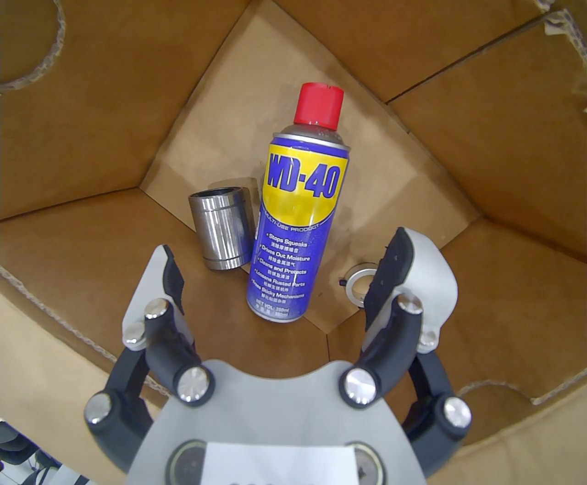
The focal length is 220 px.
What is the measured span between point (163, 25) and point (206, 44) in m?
0.053

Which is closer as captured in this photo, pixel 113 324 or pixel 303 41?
pixel 113 324

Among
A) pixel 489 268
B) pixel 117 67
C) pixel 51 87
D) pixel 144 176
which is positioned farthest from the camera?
pixel 144 176

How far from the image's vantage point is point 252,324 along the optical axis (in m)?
0.209

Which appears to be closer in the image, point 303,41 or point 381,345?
point 381,345

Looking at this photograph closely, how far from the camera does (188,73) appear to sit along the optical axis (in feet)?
0.572

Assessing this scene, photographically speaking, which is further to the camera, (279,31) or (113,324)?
(279,31)

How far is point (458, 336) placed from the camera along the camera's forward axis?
0.157 m

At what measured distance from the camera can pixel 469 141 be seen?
0.130 meters

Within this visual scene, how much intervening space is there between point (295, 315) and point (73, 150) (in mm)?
207

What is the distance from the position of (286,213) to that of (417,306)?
112 mm

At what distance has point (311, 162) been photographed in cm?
15.1

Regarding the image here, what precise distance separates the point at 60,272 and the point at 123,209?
0.287 ft

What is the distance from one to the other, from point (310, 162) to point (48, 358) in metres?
0.193

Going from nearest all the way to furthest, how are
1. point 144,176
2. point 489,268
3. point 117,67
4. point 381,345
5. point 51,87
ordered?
point 381,345 < point 51,87 < point 117,67 < point 489,268 < point 144,176

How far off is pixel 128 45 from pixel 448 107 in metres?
0.187

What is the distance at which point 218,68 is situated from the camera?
0.190 meters

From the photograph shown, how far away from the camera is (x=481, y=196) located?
17.8 cm

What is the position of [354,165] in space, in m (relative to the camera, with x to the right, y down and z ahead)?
(0.066, -0.068, 0.207)

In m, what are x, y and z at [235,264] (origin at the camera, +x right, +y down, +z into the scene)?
(-0.047, 0.027, 0.207)

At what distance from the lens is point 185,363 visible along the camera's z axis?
0.212ft

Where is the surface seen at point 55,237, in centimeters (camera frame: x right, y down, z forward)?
(-15.3, 0.1, 13.8)

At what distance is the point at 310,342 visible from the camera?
9.84 inches
